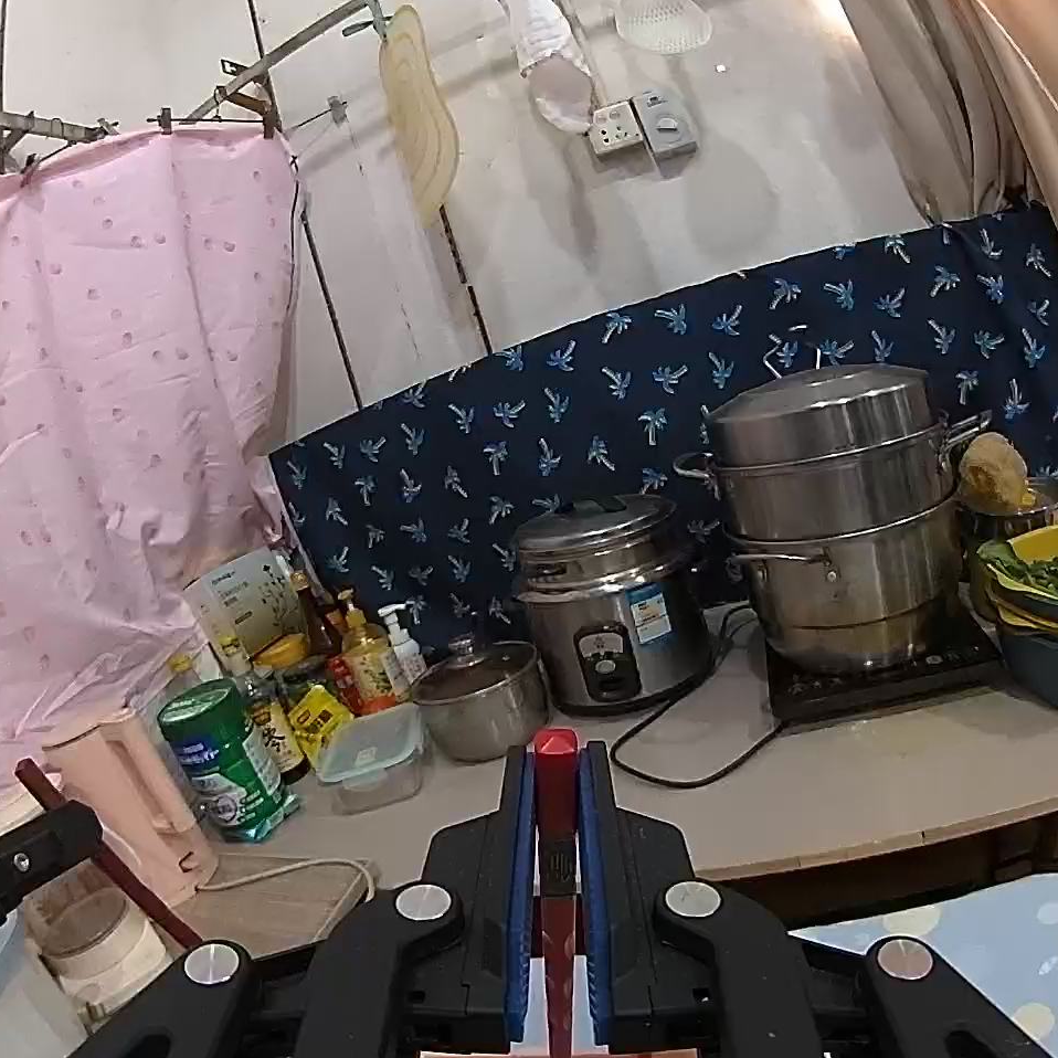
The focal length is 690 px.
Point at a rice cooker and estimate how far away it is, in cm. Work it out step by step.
Location: (612, 612)
Edge pixels: (527, 618), (692, 591)
Apparent span = √((692 − 527)² + (618 − 591)²) = 167 px
Real span ≈ 22.2 cm
Distance from the camera = focal length × real span / apparent span = 690 × 22.2 / 167 = 91.7 cm
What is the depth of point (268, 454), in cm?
123.2
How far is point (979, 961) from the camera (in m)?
0.39
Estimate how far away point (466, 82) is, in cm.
99.6
